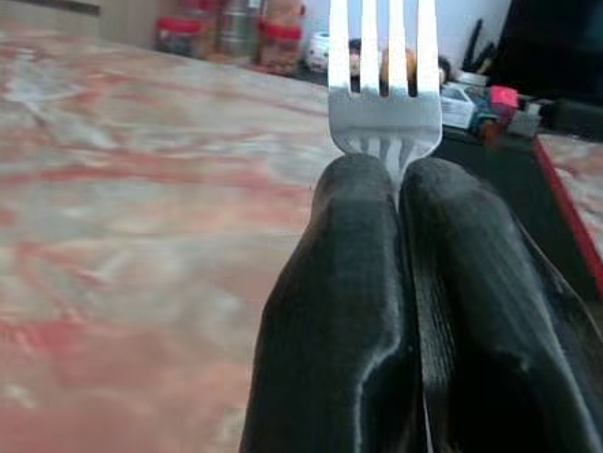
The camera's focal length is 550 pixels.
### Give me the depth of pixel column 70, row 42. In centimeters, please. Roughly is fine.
78 cm

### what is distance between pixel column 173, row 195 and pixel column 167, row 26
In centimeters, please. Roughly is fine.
98 cm

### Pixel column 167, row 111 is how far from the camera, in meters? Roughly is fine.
0.58 m

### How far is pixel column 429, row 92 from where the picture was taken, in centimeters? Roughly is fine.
11 cm

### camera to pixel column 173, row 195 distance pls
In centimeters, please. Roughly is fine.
41 cm

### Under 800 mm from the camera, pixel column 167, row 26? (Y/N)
N

